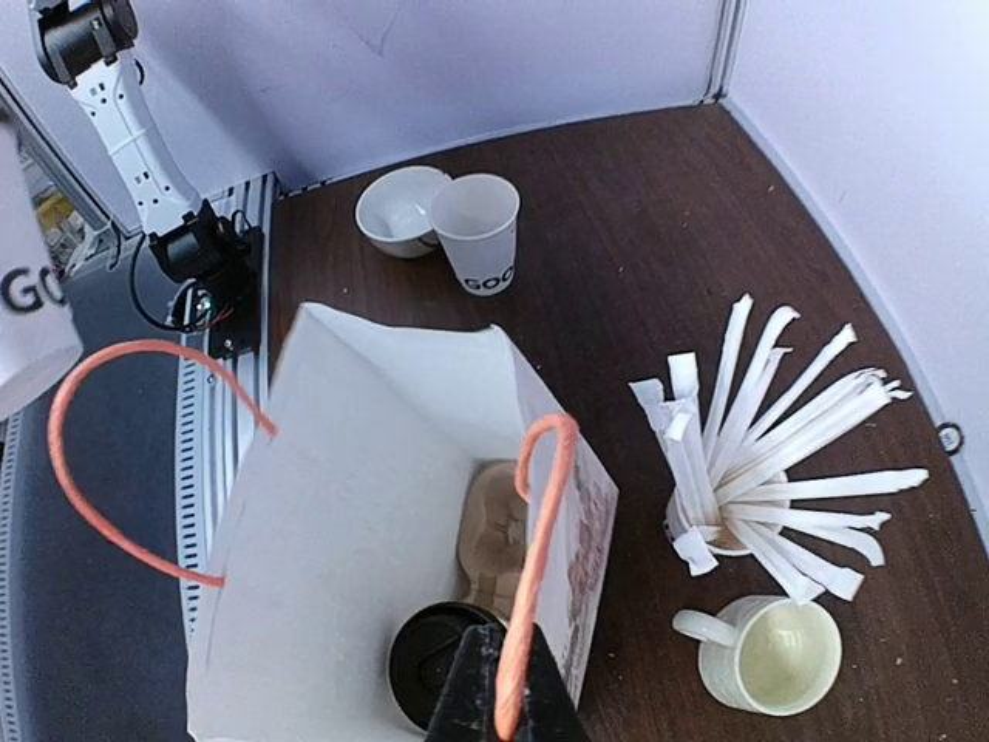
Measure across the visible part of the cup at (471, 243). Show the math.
Real size ≈ 12.2 cm
Opposite edges: (467, 290), (477, 174)
Size in pixels = √((477 - 467)² + (290 - 174)²) = 116 px
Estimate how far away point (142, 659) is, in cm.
40.1
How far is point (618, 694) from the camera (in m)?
0.374
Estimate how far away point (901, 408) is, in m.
0.460
